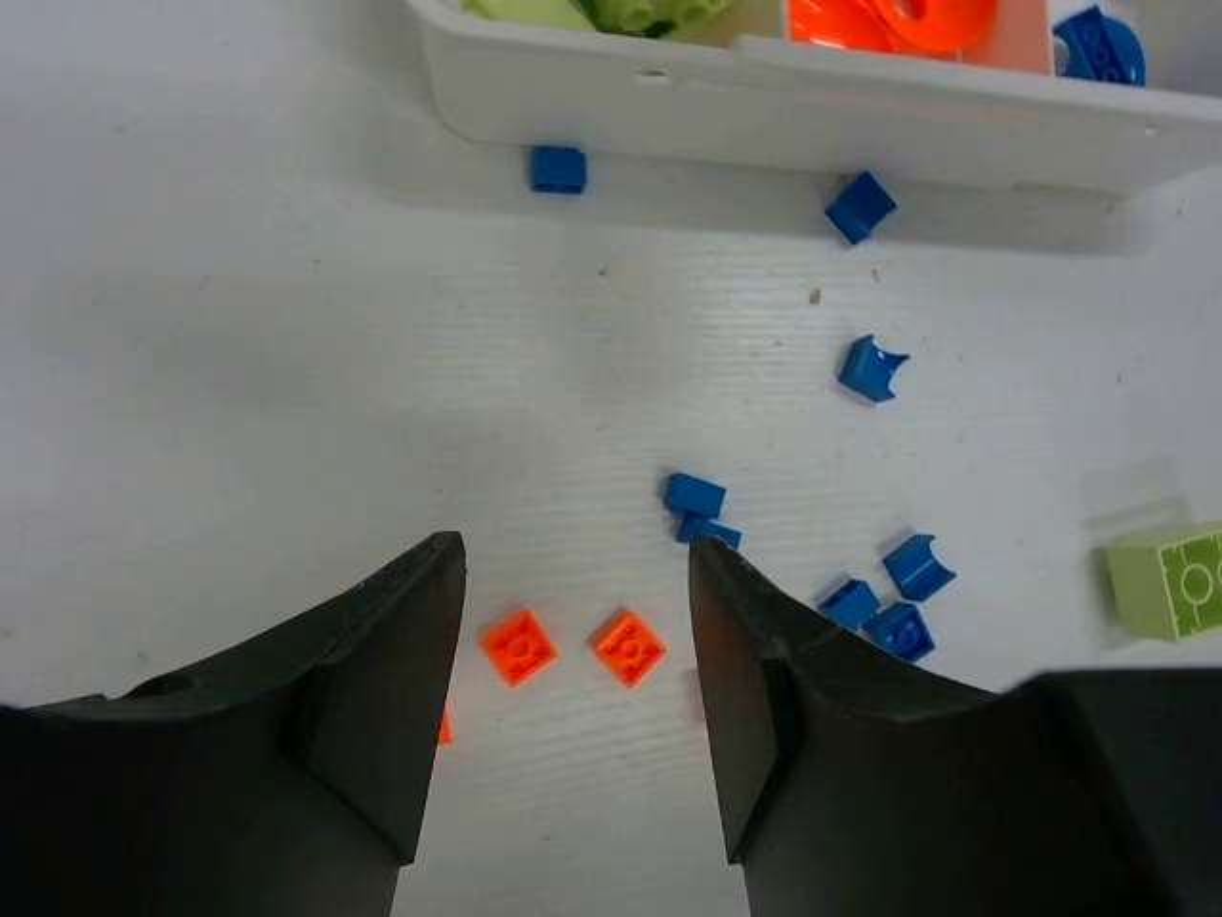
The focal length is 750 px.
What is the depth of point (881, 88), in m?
0.186
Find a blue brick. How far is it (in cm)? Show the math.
Position in the image: (558, 167)
Opposite edges: (529, 170), (585, 170)
Apparent size = 585 − 529 = 56 px
True size ≈ 1.6 cm
Distance = focal length × true size ÷ apparent size = 750 × 1.6 ÷ 56 = 21.4 cm
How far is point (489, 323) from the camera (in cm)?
21.7
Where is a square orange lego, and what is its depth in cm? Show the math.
Position in the image: (631, 650)
Opposite edges: (609, 628), (649, 669)
Apparent size = √((649 − 609)² + (669 − 628)²) = 57 px
True size ≈ 1.7 cm
Distance = focal length × true size ÷ apparent size = 750 × 1.7 ÷ 57 = 22.4 cm
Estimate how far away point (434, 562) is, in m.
0.126
